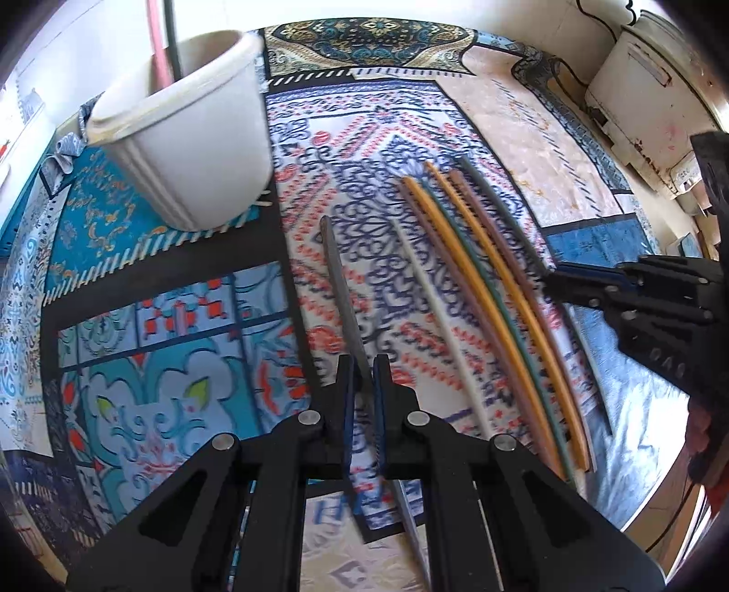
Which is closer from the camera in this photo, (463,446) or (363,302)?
(463,446)

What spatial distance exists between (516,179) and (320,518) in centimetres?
25.9

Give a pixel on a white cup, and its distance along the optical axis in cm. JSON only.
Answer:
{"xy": [192, 150], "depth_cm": 9.2}

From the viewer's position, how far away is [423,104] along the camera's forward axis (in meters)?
0.206

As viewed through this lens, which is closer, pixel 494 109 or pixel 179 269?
pixel 179 269

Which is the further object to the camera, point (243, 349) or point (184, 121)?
point (243, 349)

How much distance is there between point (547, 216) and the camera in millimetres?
177

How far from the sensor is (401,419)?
0.077m

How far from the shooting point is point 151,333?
0.122 m

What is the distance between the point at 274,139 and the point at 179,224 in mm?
93

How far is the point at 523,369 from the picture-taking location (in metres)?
0.132

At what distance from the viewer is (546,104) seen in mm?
258

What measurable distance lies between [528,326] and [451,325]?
0.051 metres

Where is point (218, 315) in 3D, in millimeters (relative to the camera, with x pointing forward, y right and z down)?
(130, -75, 11)

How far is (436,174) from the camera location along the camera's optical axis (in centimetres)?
17.3

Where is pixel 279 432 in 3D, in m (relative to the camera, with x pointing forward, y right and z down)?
(0.068, -0.024, 0.039)

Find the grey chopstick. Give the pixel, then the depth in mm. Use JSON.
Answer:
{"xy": [340, 287], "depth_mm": 139}

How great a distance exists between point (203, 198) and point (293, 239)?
55mm

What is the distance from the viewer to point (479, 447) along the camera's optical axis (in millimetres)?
66

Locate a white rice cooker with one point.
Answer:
[652,105]
